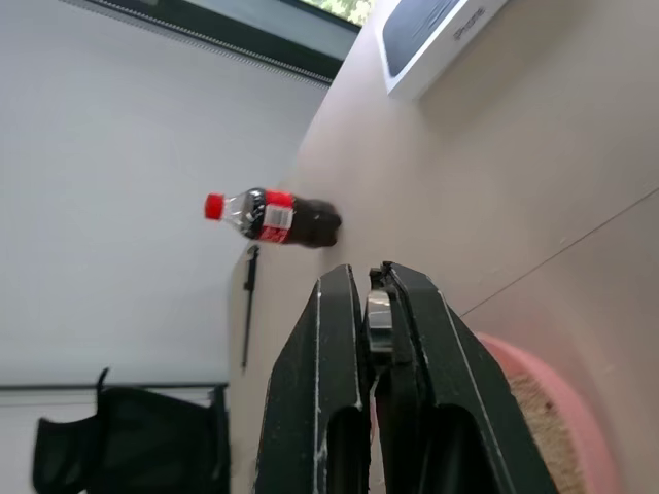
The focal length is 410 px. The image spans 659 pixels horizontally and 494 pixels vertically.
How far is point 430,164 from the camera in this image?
1.158 ft

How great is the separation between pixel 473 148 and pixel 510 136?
3.4 cm

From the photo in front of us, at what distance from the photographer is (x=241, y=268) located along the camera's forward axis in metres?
0.87

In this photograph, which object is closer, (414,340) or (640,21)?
(414,340)

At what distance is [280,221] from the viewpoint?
46.1 centimetres

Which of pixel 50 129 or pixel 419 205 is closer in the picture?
pixel 419 205

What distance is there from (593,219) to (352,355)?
0.21m

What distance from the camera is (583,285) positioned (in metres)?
0.22

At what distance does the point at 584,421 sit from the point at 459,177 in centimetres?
18.6

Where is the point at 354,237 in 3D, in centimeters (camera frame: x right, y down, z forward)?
(3.3, -0.9, 45.6)

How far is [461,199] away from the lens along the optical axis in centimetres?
31.3

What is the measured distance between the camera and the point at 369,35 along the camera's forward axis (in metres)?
0.51

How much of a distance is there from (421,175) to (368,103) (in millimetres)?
153

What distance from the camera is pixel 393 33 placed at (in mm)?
385

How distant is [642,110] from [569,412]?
0.520ft

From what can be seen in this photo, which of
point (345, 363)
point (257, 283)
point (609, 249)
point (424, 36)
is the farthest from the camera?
point (257, 283)

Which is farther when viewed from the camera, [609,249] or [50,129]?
[50,129]

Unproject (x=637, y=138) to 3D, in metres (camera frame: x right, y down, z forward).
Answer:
(0.161, -0.055, 0.207)

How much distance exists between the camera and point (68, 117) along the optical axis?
857mm

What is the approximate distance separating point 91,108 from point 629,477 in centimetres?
100.7

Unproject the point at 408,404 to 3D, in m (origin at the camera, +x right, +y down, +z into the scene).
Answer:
(0.012, 0.024, 0.060)

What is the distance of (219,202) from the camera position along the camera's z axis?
45.1 cm

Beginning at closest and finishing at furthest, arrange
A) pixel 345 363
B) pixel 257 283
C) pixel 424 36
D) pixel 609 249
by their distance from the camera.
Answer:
pixel 345 363, pixel 609 249, pixel 424 36, pixel 257 283
